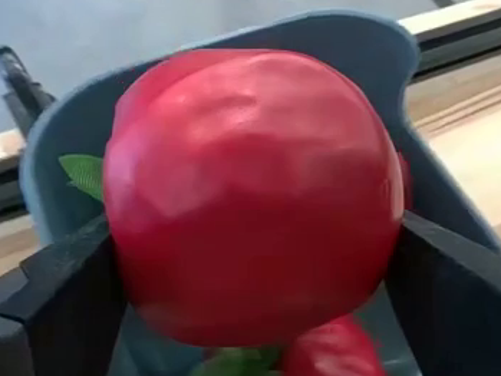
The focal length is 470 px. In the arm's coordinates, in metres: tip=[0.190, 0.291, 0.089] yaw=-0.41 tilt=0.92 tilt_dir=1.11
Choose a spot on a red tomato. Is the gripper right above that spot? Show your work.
Red tomato: at (250, 193)
Spot straight below the gripper: (261, 231)
Error right in the picture ≈ -0.007 m
Error up in the picture ≈ -0.007 m, after correcting for the viewing angle (in raw pixels, the point is above the landing spot)
Picture right, in the arm's axes = (cos(yaw), sin(yaw)) = (cos(-0.41), sin(-0.41)) = (0.917, -0.399)
Picture up, in the arm's axes = (-sin(yaw), cos(yaw)) = (0.399, 0.917)
Move = error right × picture right + error up × picture up = -0.007 × (0.917, -0.399) + (-0.007) × (0.399, 0.917) = (-0.009, -0.004) m
Target = tip + move = (0.190, 0.291) + (-0.009, -0.004) = (0.181, 0.287) m
Length of the move = √((-0.009)² + (-0.004)²) = 0.010 m
Lined up (within 0.02 m)? 0.010 < 0.02, so yes
